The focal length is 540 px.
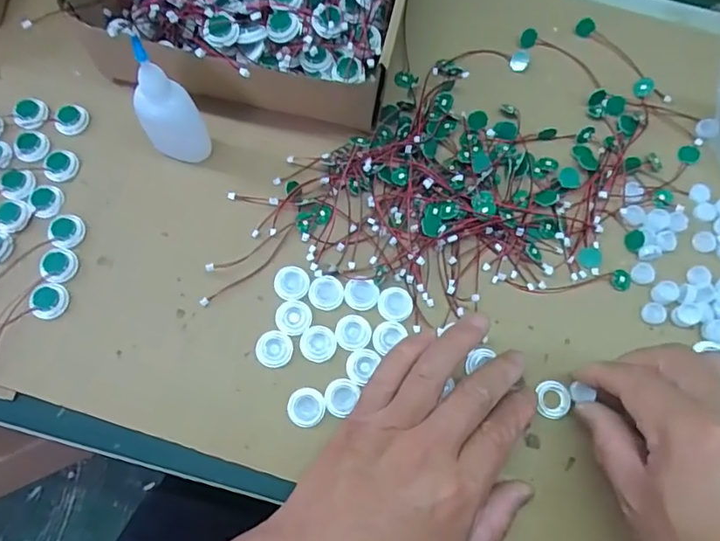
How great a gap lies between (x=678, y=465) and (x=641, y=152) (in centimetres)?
23.4

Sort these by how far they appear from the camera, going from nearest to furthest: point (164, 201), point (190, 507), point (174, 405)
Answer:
point (174, 405)
point (164, 201)
point (190, 507)

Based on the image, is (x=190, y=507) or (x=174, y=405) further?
(x=190, y=507)

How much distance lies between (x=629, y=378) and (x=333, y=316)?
0.175m

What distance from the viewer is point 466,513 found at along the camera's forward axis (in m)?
0.272

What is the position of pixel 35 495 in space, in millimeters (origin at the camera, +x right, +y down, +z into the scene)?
(-583, 404, 968)

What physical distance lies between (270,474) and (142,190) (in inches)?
8.14

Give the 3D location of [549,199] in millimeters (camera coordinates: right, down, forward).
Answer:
(133, -50, 378)

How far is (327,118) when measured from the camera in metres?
0.384

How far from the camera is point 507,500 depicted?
1.002 ft

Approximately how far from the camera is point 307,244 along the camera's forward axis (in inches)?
14.33

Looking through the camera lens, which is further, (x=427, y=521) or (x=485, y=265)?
(x=485, y=265)

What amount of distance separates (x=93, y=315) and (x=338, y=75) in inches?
8.98

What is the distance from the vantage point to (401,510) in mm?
268

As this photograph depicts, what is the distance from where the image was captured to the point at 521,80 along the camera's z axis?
418mm

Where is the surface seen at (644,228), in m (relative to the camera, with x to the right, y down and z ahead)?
(0.197, -0.029, 0.375)

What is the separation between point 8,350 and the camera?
33.1cm

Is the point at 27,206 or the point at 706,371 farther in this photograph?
the point at 27,206

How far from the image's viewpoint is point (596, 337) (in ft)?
1.175

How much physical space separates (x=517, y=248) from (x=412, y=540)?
0.196 m

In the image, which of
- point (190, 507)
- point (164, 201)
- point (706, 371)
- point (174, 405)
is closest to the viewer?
point (706, 371)

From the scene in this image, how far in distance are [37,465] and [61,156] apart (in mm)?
828

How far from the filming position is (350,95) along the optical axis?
0.374 meters
